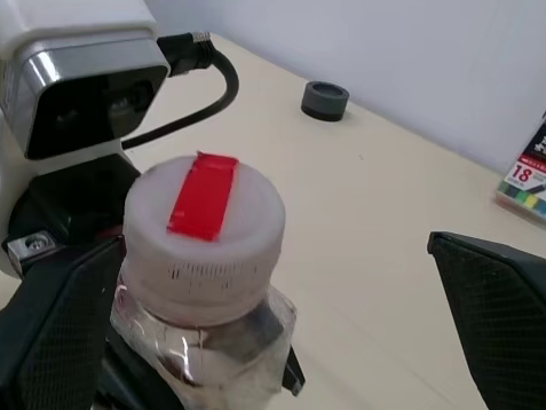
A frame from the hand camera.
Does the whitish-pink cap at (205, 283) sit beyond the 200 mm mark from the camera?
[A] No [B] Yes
A
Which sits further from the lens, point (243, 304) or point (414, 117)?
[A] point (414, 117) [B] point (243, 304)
A
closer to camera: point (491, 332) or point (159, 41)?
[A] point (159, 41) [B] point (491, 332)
B
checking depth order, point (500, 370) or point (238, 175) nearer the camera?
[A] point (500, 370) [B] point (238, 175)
A
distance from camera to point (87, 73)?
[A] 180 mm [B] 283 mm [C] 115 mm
C
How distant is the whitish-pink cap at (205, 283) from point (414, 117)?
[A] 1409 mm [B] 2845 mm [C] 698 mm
C
